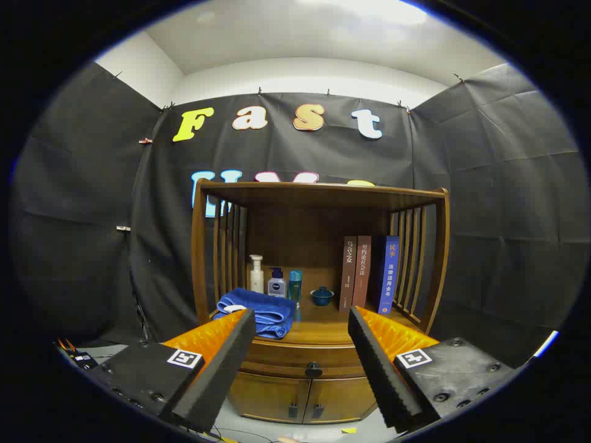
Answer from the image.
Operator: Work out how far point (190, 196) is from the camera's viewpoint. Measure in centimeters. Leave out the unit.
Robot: 113.0
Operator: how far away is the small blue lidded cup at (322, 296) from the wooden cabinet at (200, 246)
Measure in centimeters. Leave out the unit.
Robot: 39.9
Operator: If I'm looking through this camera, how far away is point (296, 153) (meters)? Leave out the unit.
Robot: 1.202
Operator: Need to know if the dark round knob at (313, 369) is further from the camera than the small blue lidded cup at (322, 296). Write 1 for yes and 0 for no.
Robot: 0
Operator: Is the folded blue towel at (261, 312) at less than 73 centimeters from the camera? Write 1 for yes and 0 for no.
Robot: 1
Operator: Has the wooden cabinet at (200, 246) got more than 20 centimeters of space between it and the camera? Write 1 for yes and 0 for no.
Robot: 1
